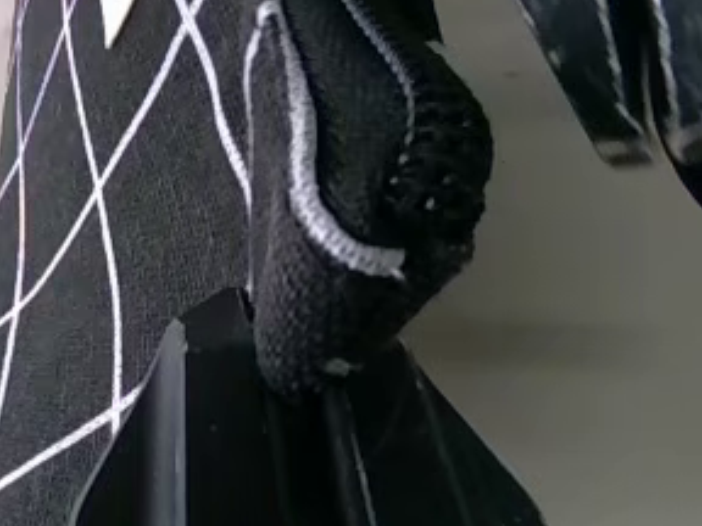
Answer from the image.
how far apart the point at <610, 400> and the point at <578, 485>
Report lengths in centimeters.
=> 1.5
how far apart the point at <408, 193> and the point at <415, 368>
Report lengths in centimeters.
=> 1.6
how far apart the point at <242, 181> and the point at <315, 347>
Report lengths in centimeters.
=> 5.6
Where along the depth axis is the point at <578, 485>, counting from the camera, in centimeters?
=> 13.4
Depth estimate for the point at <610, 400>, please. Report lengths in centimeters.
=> 14.2
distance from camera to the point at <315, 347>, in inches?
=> 2.8
